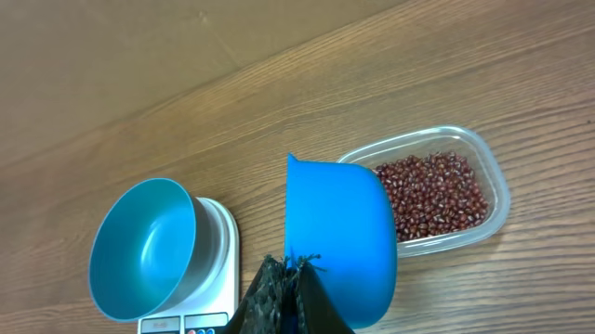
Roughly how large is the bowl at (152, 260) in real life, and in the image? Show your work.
Physical size ~ 16.9 cm
Edges: (96, 304), (198, 202)
Size in pixels = sqrt((198 - 96)**2 + (304 - 202)**2) = 144 px
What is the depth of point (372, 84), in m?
0.44
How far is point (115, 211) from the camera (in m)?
0.40
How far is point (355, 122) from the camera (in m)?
0.43
